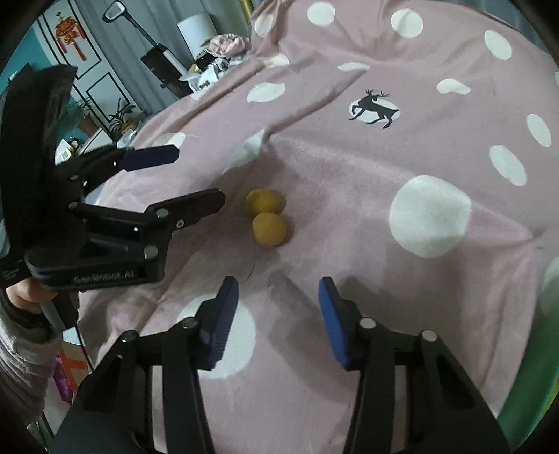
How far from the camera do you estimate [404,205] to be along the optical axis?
0.479ft

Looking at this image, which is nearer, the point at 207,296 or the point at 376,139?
the point at 207,296

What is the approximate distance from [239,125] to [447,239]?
285mm

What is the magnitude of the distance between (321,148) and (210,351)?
0.560ft

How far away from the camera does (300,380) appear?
0.380ft

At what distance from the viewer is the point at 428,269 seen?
13.0 cm

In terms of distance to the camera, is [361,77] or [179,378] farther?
[361,77]

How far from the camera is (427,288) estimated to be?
12.3 cm

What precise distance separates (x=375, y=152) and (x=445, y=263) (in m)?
0.12

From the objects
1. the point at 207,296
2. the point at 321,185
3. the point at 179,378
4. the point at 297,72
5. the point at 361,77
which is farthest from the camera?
the point at 297,72

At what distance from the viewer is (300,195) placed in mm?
188

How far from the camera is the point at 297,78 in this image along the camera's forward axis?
0.32 m

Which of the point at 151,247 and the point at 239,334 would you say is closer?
the point at 151,247

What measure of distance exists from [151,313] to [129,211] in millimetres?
106

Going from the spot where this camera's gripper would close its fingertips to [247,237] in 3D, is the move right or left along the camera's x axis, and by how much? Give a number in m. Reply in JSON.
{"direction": "left", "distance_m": 0.030}

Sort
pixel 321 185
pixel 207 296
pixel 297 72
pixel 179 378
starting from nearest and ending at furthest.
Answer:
1. pixel 179 378
2. pixel 207 296
3. pixel 321 185
4. pixel 297 72

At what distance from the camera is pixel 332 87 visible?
27.2 centimetres

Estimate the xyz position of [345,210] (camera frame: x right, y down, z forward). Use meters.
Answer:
(0.053, -0.014, 0.172)

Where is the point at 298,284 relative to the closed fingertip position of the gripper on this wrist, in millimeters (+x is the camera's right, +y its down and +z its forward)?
(12, 4, 23)

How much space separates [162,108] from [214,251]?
2.18 m

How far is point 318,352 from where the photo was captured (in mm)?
124

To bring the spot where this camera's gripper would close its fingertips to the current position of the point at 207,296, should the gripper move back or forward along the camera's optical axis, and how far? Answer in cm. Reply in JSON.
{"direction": "forward", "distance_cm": 3.2}

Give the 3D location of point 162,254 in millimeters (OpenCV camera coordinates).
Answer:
(-58, 13, 94)

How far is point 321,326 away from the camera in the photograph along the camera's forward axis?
0.13m

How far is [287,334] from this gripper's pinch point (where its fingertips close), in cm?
3.7

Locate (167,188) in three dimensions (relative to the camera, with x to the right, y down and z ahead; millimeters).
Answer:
(-149, -53, 251)

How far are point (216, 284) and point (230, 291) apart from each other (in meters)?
0.07
